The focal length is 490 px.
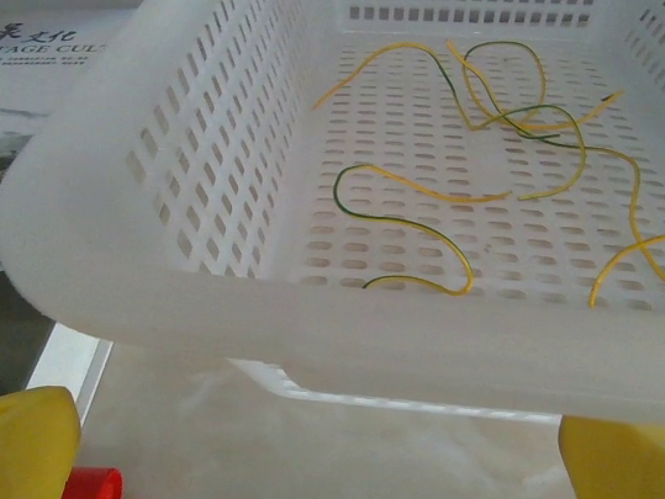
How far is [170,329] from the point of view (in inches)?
2.72

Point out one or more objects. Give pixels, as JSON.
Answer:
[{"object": "yellow cables", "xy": [518, 121]}]

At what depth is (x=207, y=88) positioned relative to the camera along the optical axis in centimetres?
15.5

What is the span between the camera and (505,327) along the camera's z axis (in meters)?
0.073

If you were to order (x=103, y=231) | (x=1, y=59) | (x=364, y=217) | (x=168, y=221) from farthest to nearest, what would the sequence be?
(x=1, y=59)
(x=364, y=217)
(x=168, y=221)
(x=103, y=231)

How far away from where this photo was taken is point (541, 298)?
0.636 feet

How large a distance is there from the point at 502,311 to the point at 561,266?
5.78 inches

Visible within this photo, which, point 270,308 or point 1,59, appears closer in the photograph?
point 270,308

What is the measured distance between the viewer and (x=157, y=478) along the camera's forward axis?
0.505 feet

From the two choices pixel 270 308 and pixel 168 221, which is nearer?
pixel 270 308

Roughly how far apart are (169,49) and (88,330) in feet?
0.304

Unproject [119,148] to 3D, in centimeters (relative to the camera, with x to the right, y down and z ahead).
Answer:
(-4.8, -2.3, 10.8)

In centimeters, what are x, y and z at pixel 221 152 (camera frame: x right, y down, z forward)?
(-3.7, -3.3, 16.1)

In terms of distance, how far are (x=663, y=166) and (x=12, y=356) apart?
0.292 metres

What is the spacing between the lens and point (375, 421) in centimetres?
16.7

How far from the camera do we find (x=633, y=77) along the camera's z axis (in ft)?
0.967

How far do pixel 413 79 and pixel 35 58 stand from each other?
0.728ft

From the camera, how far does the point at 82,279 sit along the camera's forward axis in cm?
7.7
